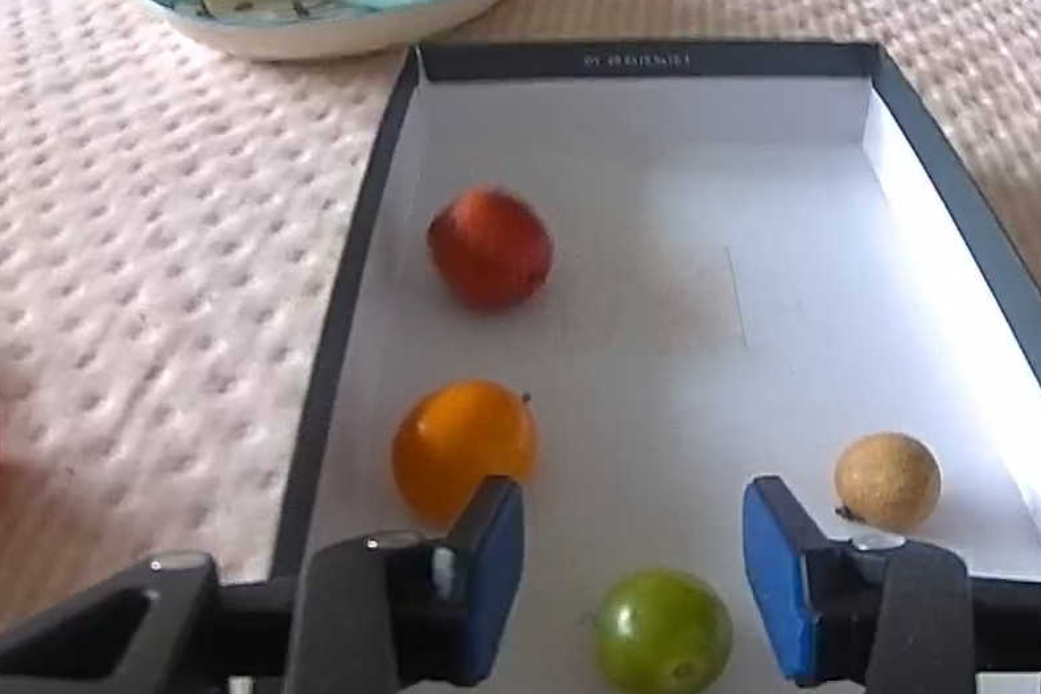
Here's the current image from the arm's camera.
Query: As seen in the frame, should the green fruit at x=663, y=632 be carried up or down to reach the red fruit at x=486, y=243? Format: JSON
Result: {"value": "up"}
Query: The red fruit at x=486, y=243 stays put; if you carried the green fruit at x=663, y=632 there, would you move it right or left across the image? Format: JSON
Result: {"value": "left"}
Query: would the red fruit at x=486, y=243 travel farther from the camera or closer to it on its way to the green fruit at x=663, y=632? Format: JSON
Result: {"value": "closer"}
